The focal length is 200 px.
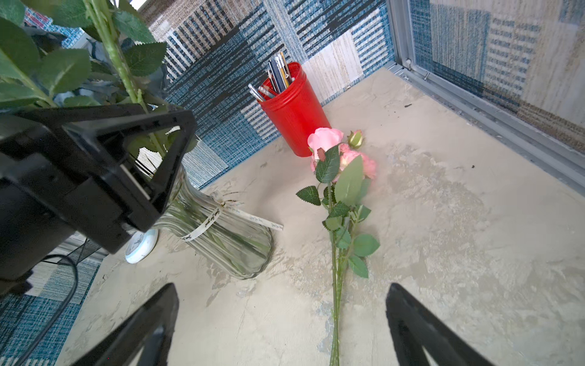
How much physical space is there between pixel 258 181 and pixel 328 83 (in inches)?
12.02

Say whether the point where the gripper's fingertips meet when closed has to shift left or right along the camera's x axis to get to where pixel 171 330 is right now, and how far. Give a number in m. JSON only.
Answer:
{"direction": "left", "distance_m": 0.053}

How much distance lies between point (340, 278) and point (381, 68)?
0.474m

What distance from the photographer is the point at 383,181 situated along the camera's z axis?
0.345 meters

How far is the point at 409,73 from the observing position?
1.562 ft

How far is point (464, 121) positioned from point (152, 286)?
0.738 meters

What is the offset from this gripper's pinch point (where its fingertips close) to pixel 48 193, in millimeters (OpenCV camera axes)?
(-121, -45, 7)

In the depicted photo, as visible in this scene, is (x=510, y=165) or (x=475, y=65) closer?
(x=510, y=165)

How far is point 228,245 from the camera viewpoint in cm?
31.6

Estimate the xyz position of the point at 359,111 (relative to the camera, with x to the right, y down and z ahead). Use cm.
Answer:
(16.1, -14.8, 46.8)

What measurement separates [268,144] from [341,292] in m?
0.449

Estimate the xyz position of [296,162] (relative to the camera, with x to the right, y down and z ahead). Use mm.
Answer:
(17, -42, 487)

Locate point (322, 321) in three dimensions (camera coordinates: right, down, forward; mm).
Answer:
(45, 178, 279)

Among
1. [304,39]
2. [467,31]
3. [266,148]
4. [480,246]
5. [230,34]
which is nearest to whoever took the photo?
[480,246]

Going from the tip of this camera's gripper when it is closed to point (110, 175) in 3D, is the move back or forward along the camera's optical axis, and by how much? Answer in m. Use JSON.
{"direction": "forward", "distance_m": 0.021}

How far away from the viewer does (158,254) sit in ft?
1.912

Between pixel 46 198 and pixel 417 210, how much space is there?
14.18 inches

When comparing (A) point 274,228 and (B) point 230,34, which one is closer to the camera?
(A) point 274,228

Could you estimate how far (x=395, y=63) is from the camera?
0.521 meters

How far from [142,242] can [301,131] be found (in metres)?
0.557

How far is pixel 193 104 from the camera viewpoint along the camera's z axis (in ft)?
1.737

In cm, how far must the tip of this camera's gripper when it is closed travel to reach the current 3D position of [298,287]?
25.0

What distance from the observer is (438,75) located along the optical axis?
46.1 centimetres

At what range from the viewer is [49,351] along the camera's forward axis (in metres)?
0.591

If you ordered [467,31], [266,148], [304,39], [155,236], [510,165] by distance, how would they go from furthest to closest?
[155,236], [266,148], [304,39], [467,31], [510,165]

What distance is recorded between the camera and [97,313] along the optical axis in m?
0.586

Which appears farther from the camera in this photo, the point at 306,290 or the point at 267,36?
the point at 267,36
